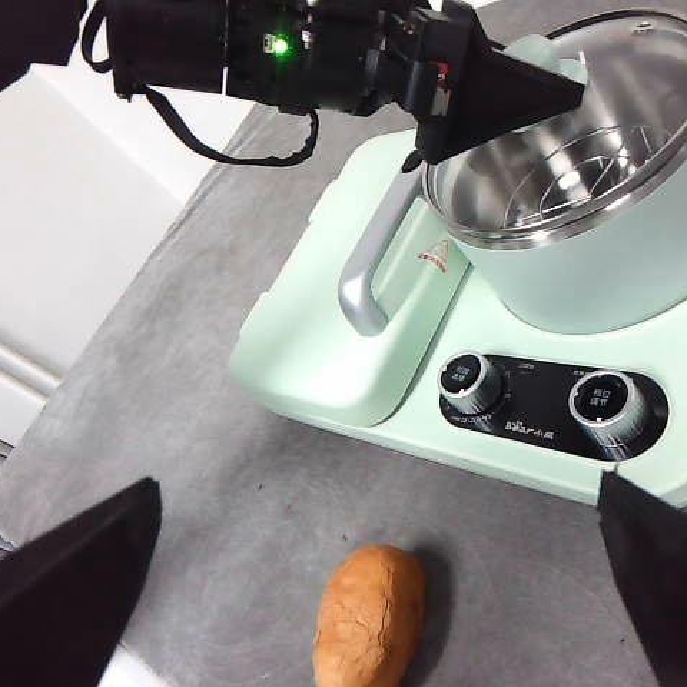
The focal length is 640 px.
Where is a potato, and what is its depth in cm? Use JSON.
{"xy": [372, 604], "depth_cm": 36.1}
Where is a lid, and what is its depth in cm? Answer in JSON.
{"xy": [534, 186], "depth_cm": 36.8}
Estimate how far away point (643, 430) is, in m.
0.313
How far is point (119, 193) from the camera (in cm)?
159.3
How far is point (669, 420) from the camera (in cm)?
31.2
